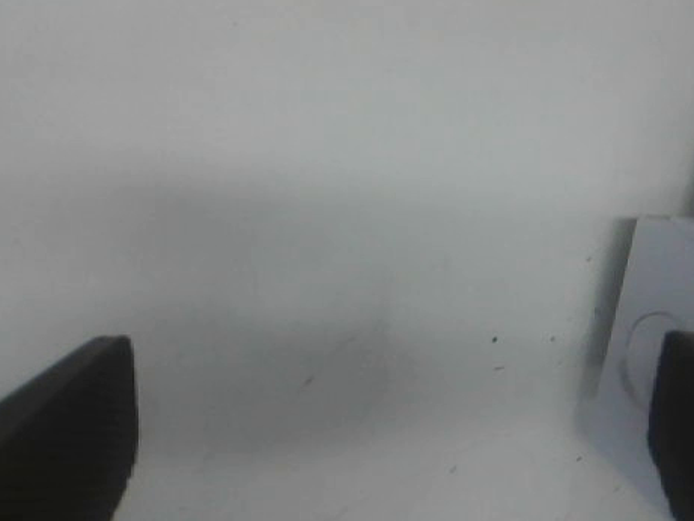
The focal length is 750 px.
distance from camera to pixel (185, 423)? 27.1 cm from the camera.
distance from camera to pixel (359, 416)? 29.0 cm from the camera.
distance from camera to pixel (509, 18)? 26.1 cm from the camera.
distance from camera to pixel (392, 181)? 26.6 cm from the camera.
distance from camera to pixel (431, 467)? 30.7 cm from the camera.
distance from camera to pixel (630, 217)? 30.1 cm from the camera.
